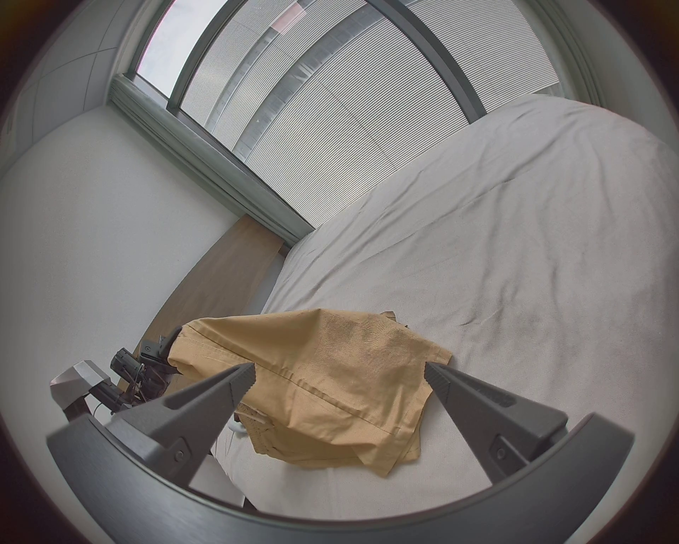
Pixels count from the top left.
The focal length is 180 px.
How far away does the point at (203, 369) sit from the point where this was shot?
0.212m

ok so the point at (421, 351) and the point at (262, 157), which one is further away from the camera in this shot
The point at (262, 157)

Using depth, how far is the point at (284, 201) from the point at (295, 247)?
0.372m

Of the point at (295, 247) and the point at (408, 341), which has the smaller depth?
The point at (408, 341)

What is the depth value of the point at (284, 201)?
1.340m

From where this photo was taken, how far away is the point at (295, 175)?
1.224m

